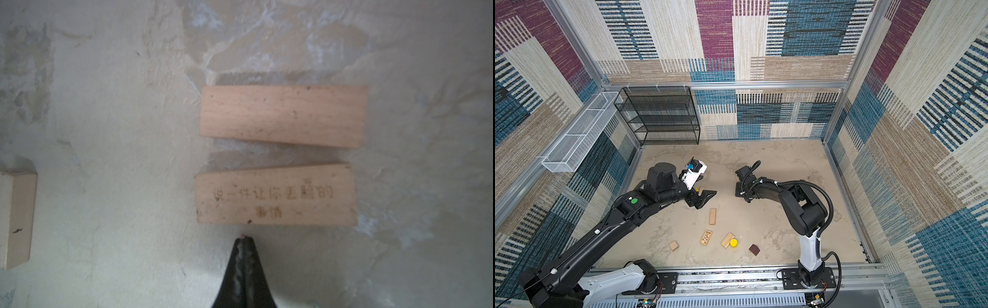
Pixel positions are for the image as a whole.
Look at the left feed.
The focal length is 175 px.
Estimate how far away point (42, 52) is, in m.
0.148
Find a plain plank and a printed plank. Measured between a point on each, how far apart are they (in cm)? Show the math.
Plain plank: pixel (283, 116), depth: about 7.9 cm
Printed plank: pixel (275, 197), depth: about 8.0 cm
Offset in the image plane: about 3.5 cm
Depth offset = 8.0 - 7.9 = 0.1 cm
Distance = sqrt(offset in the image plane^2 + depth offset^2) = sqrt(3.5^2 + 0.1^2) = 3.5 cm
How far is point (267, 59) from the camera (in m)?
0.096
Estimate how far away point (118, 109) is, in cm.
12.5
